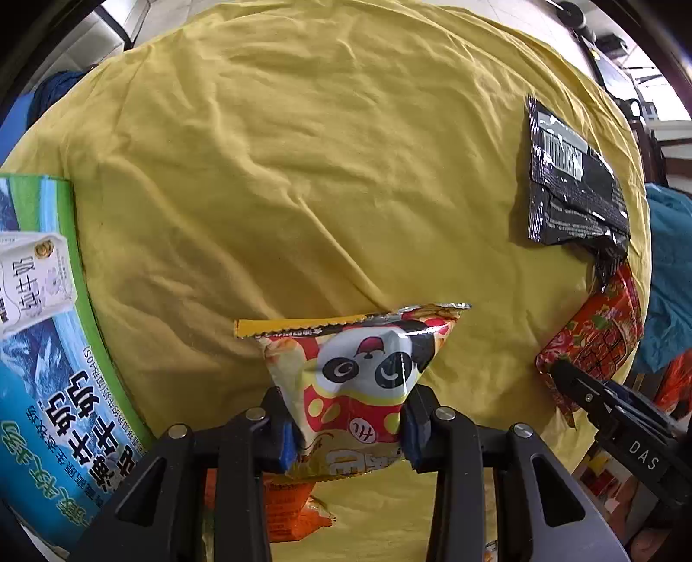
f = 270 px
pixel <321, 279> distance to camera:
13.5 cm
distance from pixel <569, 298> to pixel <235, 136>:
25.2 cm
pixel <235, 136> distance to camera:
10.4 cm
